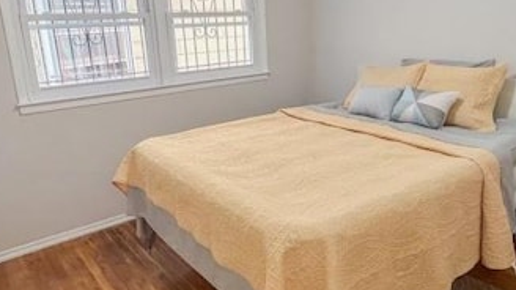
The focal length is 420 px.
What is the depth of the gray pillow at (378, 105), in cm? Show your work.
Opposite edges: (347, 101), (398, 100)
True span ≈ 34.5 cm
Span in the image = sqrt((398 - 347)^2 + (101 - 100)^2) = 51 px
Distance = focal length * true span / span in the image = 420 * 34.5 / 51 = 284.1 cm
